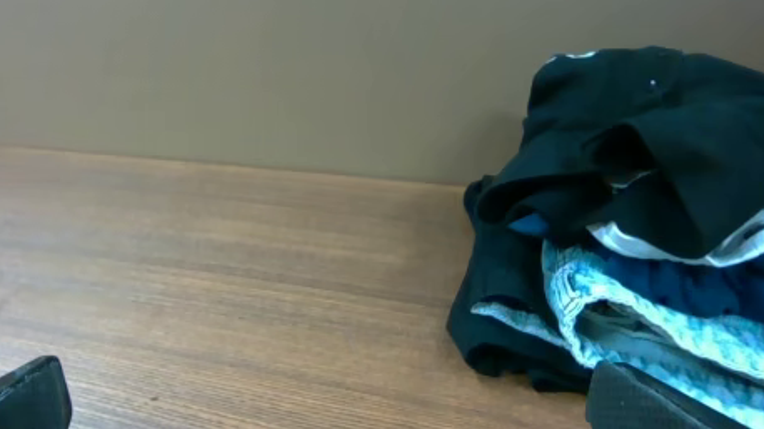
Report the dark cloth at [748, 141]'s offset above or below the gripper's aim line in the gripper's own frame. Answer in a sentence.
Go 2.2 centimetres down.
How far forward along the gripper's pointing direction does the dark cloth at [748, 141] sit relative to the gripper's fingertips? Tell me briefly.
The dark cloth at [748, 141]: 19.2 centimetres.
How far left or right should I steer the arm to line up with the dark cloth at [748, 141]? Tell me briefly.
About 21.0 centimetres right.
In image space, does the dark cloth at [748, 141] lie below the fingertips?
No.
